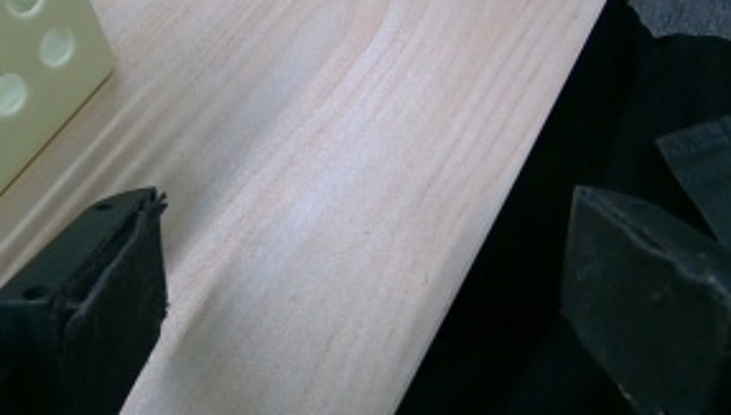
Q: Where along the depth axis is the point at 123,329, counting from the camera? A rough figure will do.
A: 8 cm.
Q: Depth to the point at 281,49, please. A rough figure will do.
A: 15 cm.
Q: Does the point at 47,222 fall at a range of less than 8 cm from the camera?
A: No.
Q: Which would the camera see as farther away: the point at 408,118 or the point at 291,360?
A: The point at 408,118.
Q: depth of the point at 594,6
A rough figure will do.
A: 16 cm.
